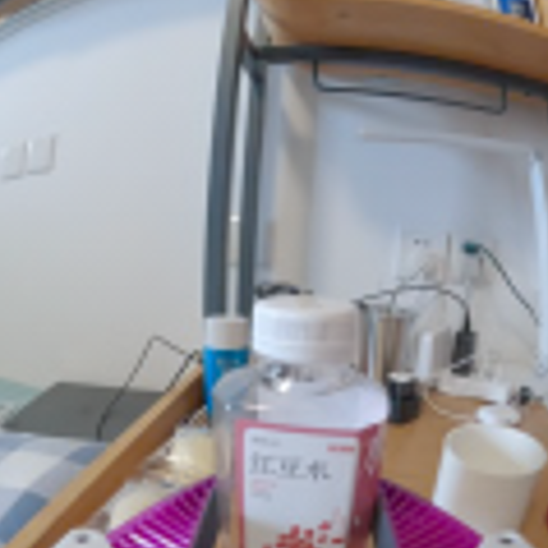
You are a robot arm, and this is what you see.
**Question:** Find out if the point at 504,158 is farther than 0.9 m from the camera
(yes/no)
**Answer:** no

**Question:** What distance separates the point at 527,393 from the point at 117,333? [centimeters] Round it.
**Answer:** ~71 cm

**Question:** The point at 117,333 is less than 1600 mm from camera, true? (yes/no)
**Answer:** yes

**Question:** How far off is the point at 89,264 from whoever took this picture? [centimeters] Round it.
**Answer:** ~74 cm

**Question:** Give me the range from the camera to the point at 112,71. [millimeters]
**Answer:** ~715 mm

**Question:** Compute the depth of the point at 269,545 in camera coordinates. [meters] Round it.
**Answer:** ~0.12 m

